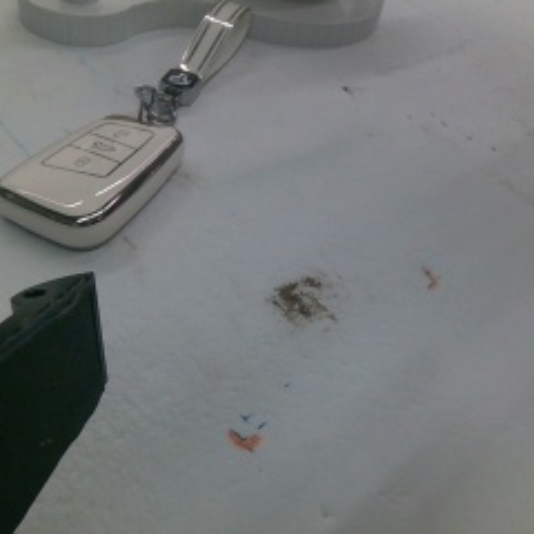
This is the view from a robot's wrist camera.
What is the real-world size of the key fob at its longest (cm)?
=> 6.9 cm.
